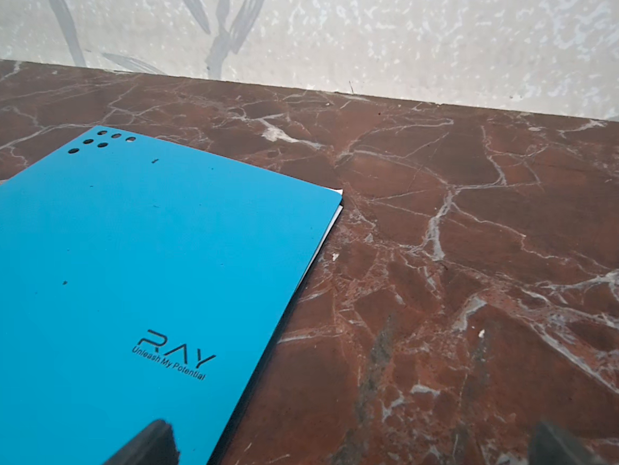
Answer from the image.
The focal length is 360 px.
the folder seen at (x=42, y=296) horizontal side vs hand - left
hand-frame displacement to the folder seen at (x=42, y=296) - 17.9 cm left; 4.2 cm down; 11.6 cm forward
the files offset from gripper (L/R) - 0.9 cm left
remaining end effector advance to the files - 19.1 cm
